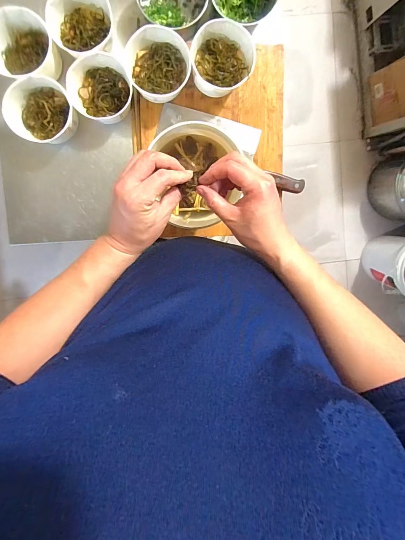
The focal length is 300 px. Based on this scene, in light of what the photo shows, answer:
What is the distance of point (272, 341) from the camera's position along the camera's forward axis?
0.293 m

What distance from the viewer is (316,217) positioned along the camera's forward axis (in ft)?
5.179

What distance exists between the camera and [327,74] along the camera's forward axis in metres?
1.327

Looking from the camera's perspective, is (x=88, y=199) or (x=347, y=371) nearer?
(x=347, y=371)

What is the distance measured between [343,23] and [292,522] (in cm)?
185.6

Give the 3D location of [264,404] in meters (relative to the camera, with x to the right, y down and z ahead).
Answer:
(0.043, 0.092, 0.234)

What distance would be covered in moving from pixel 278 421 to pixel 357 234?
159.2cm

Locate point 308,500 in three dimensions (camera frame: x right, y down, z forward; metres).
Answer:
(0.057, 0.122, 0.189)

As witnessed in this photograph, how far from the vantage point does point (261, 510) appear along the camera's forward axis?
0.600 feet

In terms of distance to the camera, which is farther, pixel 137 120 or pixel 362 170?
pixel 362 170

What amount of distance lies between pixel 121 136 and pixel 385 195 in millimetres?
1322

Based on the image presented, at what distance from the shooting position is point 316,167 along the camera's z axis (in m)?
1.472

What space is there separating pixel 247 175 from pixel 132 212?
0.477 ft

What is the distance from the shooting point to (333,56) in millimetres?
1334

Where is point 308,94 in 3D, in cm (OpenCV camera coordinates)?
(50.7, -84.9, 133.8)

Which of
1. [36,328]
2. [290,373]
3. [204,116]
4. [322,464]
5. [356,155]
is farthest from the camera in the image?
[356,155]

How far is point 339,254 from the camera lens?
1.626 metres

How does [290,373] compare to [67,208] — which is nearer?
[290,373]

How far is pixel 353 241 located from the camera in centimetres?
160.6

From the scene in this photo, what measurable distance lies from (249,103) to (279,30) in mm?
1079

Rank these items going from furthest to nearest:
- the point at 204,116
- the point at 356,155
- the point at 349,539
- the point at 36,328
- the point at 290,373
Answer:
1. the point at 356,155
2. the point at 204,116
3. the point at 36,328
4. the point at 290,373
5. the point at 349,539

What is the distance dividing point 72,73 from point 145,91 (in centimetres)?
13.4

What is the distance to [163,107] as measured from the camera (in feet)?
1.857
